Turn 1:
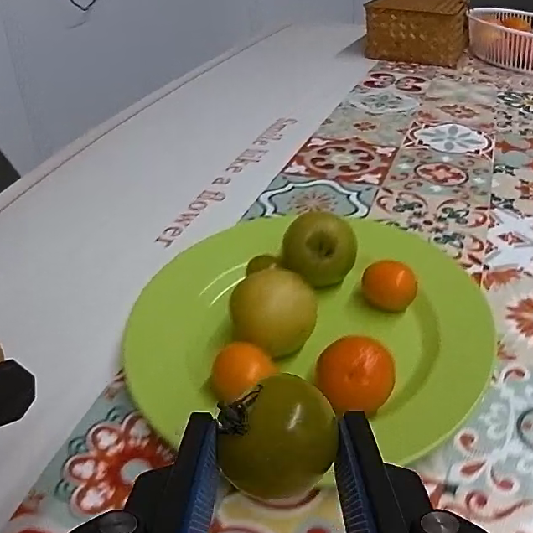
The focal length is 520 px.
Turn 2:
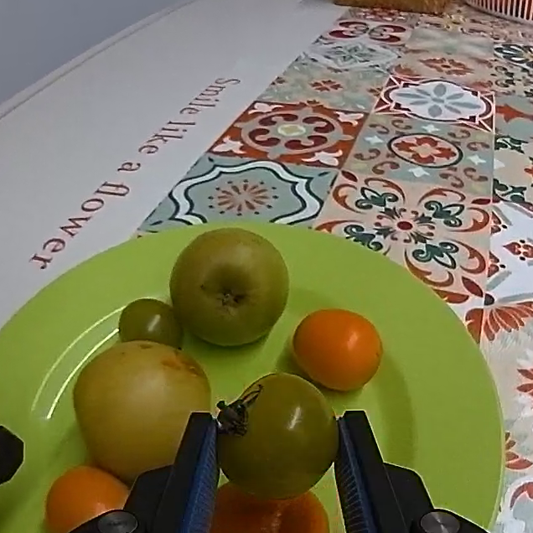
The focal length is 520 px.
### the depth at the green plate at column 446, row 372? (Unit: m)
0.192

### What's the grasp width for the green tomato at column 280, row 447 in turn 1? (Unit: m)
0.026

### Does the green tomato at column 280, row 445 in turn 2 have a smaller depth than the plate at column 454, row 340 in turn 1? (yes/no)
Yes.

